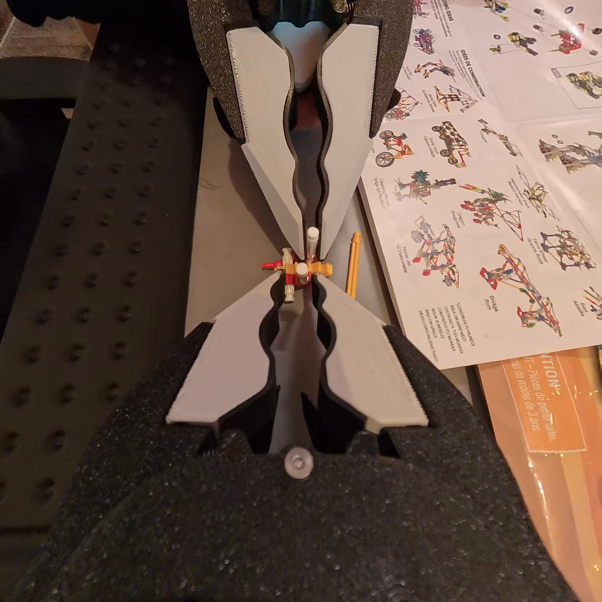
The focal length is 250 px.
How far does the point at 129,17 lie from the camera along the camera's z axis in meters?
0.216

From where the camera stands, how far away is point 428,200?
17.7 cm

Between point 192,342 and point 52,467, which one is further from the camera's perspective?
point 52,467

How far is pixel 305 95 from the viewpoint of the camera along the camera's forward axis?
15.1 centimetres

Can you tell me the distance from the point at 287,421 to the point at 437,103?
271mm

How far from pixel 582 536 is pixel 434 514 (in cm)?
14.9

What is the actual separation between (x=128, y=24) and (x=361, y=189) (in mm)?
255

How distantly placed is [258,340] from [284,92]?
11.0 cm

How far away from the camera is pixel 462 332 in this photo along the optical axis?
0.481ft

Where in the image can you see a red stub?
(270, 265)

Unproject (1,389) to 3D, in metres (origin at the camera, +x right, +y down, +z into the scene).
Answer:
(-0.160, 0.048, 0.135)

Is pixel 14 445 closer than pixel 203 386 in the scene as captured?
No

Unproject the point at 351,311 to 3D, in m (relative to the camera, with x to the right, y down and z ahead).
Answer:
(0.020, 0.004, 0.101)

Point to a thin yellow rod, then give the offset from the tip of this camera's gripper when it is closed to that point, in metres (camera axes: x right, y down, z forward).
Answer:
(353,264), offset (0.036, -0.011, 0.021)

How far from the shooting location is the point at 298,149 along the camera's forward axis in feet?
0.691

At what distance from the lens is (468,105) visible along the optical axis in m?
0.210

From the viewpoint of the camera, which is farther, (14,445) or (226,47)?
(14,445)

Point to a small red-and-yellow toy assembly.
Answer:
(309,267)

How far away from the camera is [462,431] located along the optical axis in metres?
0.061

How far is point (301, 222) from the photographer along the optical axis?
0.438 feet
